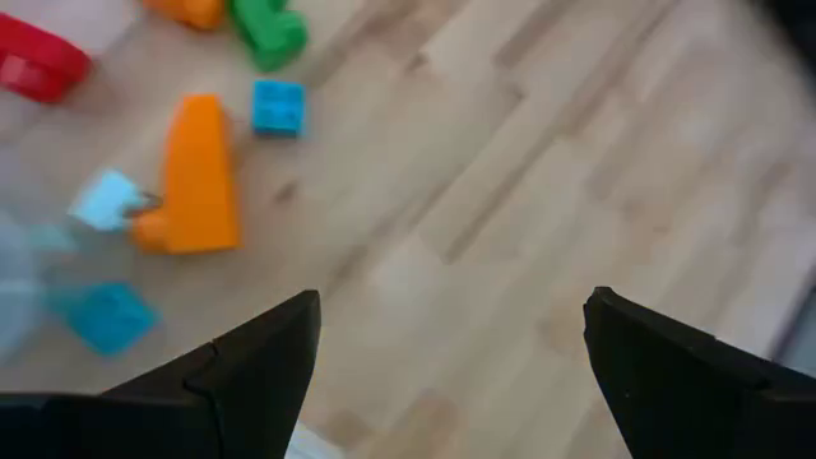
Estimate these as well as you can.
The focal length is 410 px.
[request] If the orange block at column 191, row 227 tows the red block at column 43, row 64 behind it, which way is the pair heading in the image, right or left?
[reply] right
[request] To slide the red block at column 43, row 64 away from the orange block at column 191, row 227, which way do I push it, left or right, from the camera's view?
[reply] left
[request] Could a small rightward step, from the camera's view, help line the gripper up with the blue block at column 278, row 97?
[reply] no
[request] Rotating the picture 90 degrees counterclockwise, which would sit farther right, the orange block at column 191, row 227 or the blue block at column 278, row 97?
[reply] the orange block
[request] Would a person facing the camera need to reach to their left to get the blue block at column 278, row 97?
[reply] no
